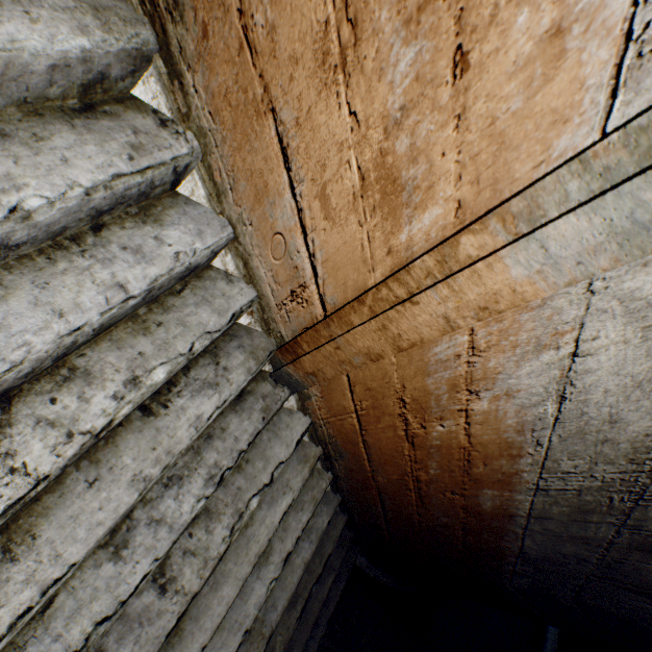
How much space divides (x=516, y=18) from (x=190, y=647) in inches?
92.8

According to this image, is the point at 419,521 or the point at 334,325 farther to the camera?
the point at 419,521

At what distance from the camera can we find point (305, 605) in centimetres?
230

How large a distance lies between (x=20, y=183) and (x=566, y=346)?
1478mm

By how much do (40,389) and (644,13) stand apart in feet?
5.17

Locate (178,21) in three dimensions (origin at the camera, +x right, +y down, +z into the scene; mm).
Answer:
(-416, -862, 939)

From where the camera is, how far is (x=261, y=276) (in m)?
1.43

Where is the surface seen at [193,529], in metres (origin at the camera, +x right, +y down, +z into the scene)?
(-0.58, 0.90, 1.48)

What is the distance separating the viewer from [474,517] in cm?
173

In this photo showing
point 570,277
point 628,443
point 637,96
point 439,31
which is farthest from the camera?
point 628,443

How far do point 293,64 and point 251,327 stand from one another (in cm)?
107

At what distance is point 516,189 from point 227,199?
0.96m

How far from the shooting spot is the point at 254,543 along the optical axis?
1759 millimetres

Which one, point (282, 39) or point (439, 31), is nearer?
point (439, 31)

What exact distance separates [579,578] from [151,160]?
2.51 metres

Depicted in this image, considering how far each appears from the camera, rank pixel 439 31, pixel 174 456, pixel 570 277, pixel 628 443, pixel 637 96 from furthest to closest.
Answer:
pixel 174 456
pixel 628 443
pixel 570 277
pixel 439 31
pixel 637 96

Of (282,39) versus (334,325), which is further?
(334,325)

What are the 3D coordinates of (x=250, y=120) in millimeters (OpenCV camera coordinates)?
(-229, -626, 1011)

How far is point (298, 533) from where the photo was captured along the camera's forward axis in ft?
6.83

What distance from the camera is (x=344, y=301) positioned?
1272 millimetres

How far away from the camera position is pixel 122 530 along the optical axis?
124 centimetres

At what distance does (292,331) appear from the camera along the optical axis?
1565 mm

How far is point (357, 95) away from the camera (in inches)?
32.3
